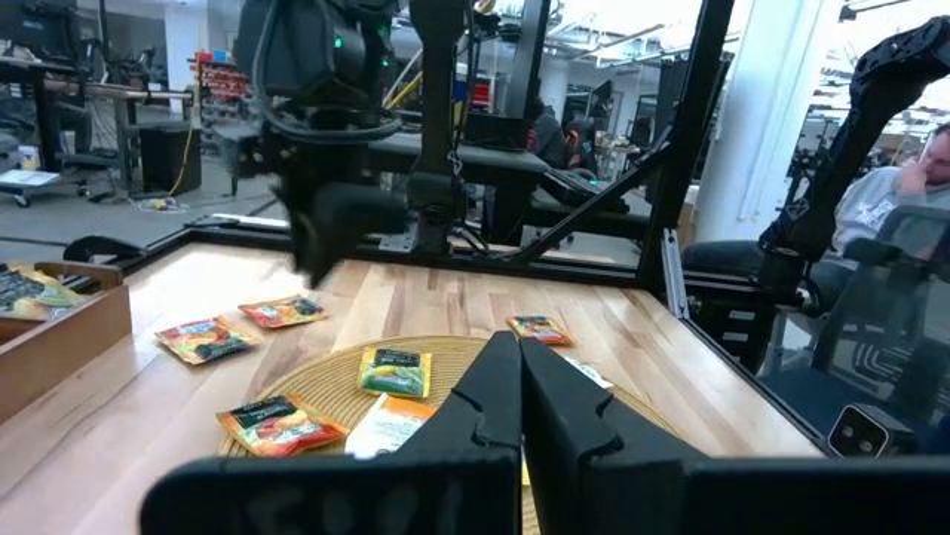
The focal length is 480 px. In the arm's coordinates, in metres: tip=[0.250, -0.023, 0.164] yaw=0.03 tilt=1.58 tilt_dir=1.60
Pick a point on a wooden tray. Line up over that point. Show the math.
Wooden tray: pixel (48, 348)
Spot straight below the gripper: below the picture
Gap right in the picture ≈ -0.324 m
Gap up in the picture ≈ 0.228 m
Picture right, in the arm's axes = (cos(yaw), sin(yaw)) = (cos(0.03), sin(0.03)) = (1.000, 0.030)
Picture up, in the arm's axes = (-sin(yaw), cos(yaw)) = (-0.030, 1.000)
Move = gap right × picture right + gap up × picture up = -0.324 × (1.000, 0.030) + 0.228 × (-0.030, 1.000) = (-0.331, 0.218) m
New position = tip + move = (0.250, -0.023) + (-0.331, 0.218) = (-0.081, 0.195) m
Distance to move = √((-0.331)² + 0.218²) = 0.396 m
Already lined up (within 0.02 m)? 0.396 ≥ 0.02, so no
